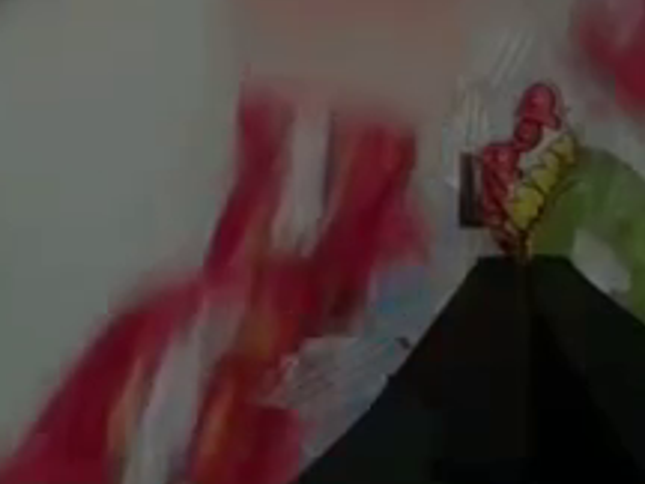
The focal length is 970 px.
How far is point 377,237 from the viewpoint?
11.41 inches

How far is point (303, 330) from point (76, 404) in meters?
0.058

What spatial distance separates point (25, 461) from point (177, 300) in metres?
0.052

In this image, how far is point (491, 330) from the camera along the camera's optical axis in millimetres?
85

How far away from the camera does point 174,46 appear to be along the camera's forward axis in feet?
1.226

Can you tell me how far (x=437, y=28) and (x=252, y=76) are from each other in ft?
0.274

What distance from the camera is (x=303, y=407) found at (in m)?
0.253

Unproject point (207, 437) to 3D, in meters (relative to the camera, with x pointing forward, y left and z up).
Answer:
(0.235, 0.026, -0.045)

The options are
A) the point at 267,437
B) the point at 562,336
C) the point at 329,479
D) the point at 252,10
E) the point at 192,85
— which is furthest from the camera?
the point at 252,10

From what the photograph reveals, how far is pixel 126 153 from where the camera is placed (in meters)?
0.331

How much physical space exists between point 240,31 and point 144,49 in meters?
0.038

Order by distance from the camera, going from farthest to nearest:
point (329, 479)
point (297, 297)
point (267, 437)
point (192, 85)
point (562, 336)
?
point (192, 85) → point (297, 297) → point (267, 437) → point (562, 336) → point (329, 479)

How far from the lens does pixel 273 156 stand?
1.003 ft

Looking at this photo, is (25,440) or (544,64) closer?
(25,440)

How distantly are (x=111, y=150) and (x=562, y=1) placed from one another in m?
0.207

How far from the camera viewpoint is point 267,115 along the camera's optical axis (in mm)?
316

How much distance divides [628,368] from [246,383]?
0.174m

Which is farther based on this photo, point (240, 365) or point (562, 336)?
point (240, 365)

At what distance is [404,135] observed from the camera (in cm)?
31.7

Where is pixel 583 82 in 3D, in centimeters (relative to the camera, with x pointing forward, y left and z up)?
(37.1, -10.4, 6.3)

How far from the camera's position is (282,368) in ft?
0.823

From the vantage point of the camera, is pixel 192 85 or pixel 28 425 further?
pixel 192 85

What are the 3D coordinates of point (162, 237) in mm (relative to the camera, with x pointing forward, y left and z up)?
(303, 47, 2)
